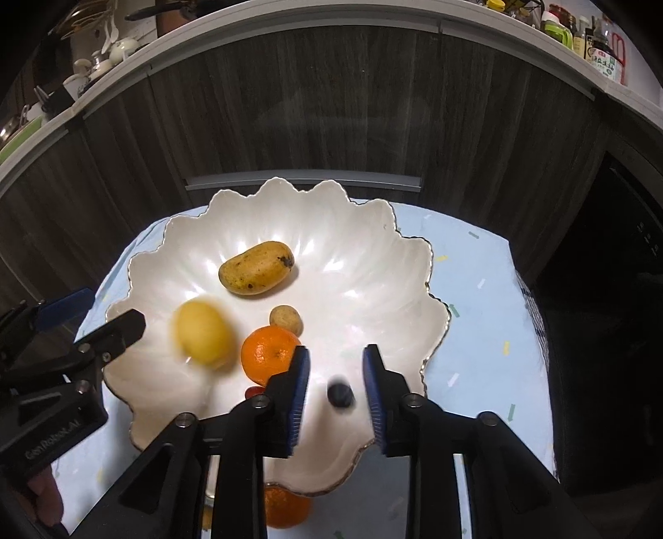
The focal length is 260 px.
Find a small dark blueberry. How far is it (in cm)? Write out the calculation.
Location: (341, 394)
Edges: (328, 399), (352, 390)
Apparent size = √((352 − 328)² + (399 − 390)²) = 26 px
Physical size ≈ 1.9 cm
Distance = focal length × physical size ÷ apparent size = 260 × 1.9 ÷ 26 = 19.0 cm
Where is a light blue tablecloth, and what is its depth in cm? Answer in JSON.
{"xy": [485, 315], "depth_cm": 21.8}
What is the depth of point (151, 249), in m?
0.297
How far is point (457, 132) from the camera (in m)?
0.373
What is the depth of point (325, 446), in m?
0.141
